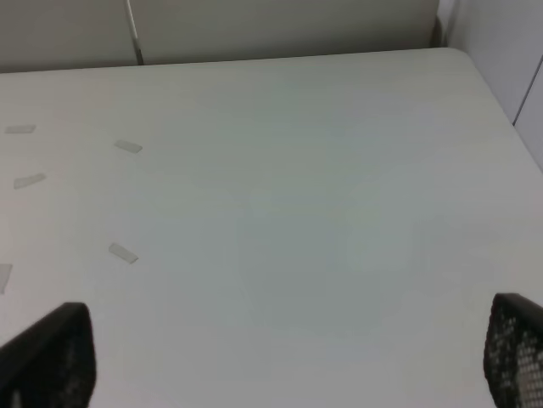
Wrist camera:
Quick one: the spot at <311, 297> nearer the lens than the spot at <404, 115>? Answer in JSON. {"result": true}
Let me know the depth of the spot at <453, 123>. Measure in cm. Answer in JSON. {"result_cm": 58.5}
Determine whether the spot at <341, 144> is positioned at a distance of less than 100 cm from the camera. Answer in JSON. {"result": true}
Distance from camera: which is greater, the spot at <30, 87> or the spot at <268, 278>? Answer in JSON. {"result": "spot at <30, 87>"}
